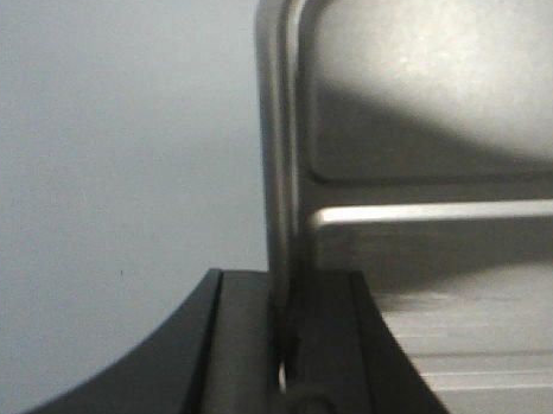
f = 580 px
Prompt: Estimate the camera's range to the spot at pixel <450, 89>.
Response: 12 centimeters

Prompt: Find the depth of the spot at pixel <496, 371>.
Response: 15 centimeters

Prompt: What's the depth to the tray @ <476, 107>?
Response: 12 centimeters

